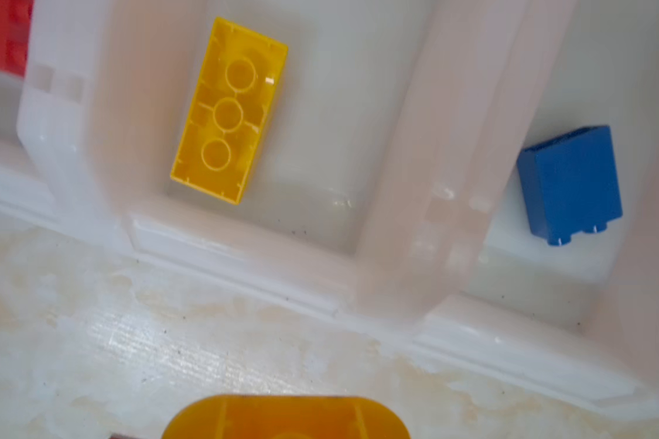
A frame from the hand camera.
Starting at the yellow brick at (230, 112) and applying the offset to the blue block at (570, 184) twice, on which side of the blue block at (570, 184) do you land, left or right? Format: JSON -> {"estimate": "right"}
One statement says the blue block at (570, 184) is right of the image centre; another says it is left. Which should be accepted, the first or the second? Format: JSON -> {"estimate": "the first"}
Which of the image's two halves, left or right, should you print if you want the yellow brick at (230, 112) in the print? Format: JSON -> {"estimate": "left"}
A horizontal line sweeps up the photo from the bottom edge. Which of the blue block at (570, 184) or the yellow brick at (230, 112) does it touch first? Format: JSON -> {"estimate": "the blue block"}
